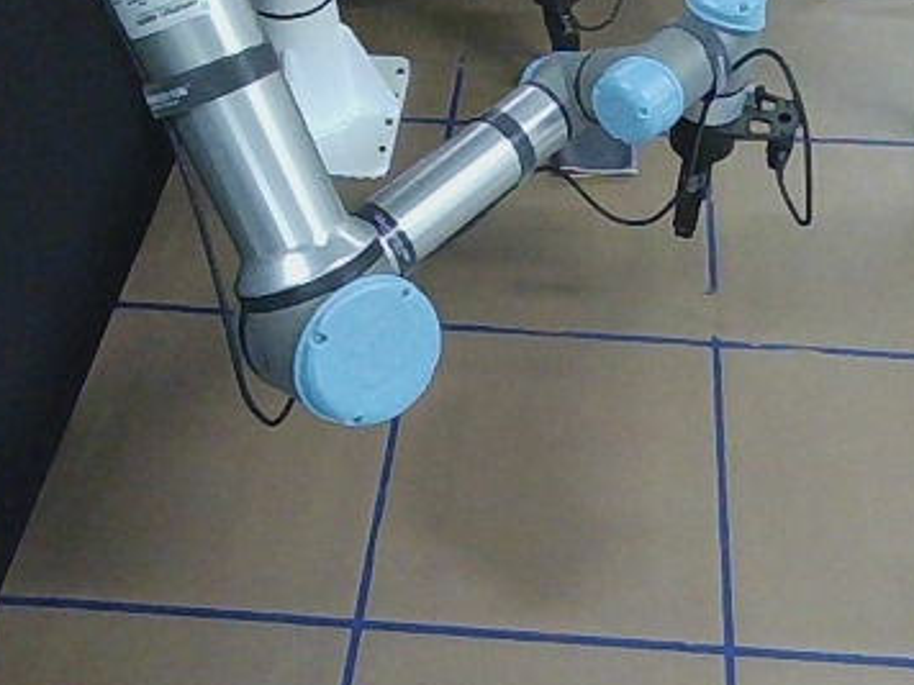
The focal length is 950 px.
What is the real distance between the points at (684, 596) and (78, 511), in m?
0.699
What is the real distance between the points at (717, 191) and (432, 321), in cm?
78.9
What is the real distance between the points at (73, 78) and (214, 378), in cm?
45.5
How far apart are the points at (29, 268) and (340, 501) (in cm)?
51.5
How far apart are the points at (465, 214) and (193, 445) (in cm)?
48.6
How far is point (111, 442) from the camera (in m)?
1.150
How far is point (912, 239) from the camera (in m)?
1.344
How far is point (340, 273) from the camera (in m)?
0.677
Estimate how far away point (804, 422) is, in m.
1.168
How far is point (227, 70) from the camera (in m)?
0.624
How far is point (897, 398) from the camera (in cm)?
119.3
